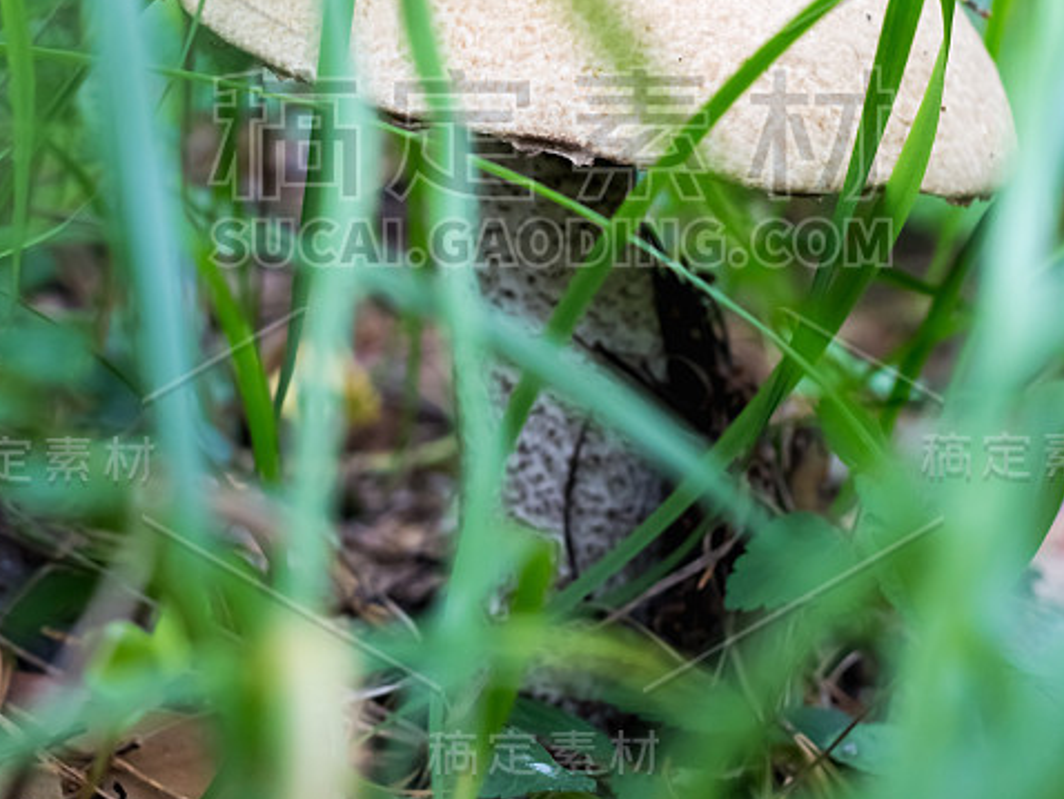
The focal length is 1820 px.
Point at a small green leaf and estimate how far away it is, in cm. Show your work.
Location: (791, 564)
Opposite edges: (728, 590), (849, 537)
Span in pixels = sqrt((849 - 728)**2 + (590 - 537)**2) = 132 px
Real span ~ 1.8 cm
Depth = focal length * real span / span in pixels = 1820 * 1.8 / 132 = 24.8 cm
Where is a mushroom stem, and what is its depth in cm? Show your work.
Location: (611, 330)
Opposite edges: (557, 156), (611, 548)
Span in pixels = sqrt((611 - 557)**2 + (548 - 156)**2) = 396 px
Real span ~ 6.8 cm
Depth = focal length * real span / span in pixels = 1820 * 6.8 / 396 = 31.3 cm
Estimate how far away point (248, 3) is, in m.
0.247
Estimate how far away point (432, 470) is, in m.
0.385
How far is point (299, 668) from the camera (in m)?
0.159
